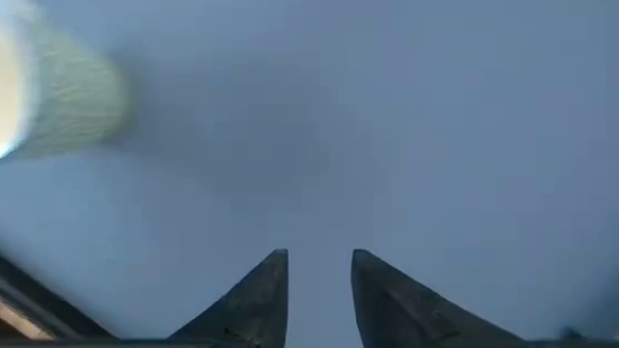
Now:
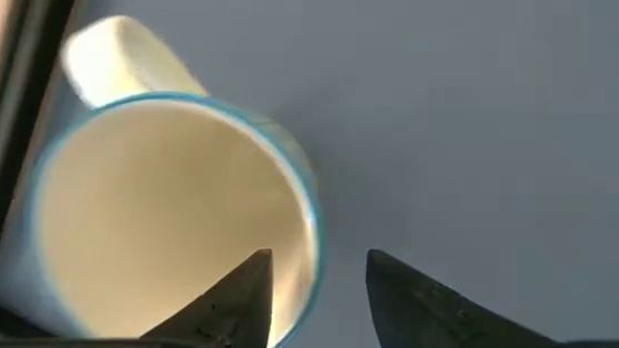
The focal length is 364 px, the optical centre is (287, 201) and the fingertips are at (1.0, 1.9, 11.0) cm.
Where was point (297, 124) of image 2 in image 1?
[128, 64]
